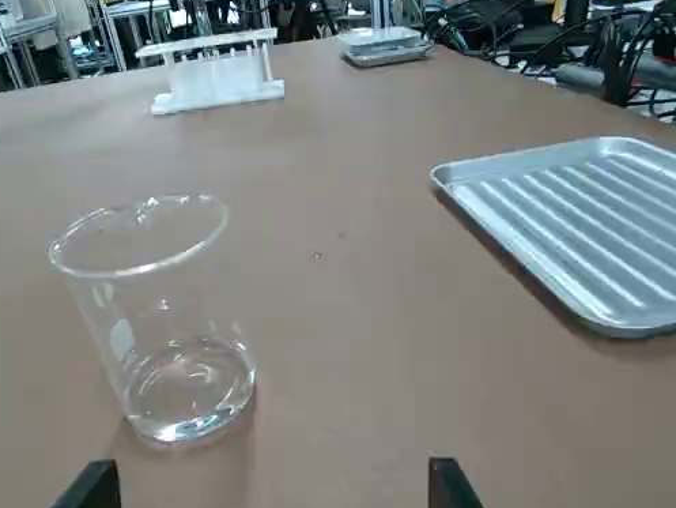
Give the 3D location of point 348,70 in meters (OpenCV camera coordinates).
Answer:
(0.019, -0.347, 1.013)

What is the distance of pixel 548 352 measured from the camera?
279 mm

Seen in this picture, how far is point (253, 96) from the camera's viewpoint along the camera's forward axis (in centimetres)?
87.4

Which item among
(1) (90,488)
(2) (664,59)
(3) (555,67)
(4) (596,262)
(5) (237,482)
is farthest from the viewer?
(3) (555,67)

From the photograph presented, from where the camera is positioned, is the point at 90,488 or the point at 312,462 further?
the point at 312,462

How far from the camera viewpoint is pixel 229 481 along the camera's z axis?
224 millimetres

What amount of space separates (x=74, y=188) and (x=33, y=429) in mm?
395

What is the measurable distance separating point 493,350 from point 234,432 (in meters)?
0.141

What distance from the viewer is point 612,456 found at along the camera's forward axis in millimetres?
219

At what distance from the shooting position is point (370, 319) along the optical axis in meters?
0.318

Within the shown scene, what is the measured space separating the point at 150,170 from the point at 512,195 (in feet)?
1.343

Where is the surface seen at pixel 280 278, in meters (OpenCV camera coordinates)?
(-0.041, 0.017, 0.370)

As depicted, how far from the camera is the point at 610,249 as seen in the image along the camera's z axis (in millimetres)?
357

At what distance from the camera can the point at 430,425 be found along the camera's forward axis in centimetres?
24.2

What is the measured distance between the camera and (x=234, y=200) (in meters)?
0.505

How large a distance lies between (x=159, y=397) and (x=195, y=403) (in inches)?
0.70

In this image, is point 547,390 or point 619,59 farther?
point 619,59
